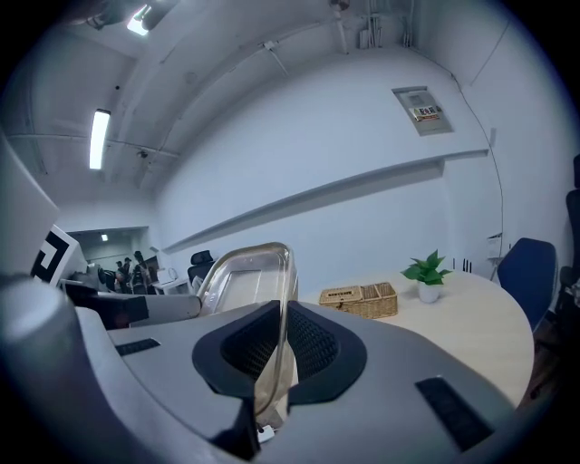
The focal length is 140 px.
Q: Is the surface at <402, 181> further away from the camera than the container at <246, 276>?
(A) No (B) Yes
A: (B) Yes
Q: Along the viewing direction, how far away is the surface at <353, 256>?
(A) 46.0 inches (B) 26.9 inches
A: (A) 46.0 inches
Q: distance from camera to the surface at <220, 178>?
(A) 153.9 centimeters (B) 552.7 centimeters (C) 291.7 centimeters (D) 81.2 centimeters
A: (A) 153.9 centimeters
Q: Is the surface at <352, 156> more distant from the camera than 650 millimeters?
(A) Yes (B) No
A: (A) Yes
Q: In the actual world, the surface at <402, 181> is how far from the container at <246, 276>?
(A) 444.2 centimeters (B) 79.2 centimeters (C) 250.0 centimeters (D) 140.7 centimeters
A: (D) 140.7 centimeters
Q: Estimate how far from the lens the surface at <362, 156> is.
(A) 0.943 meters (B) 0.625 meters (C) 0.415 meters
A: (A) 0.943 meters
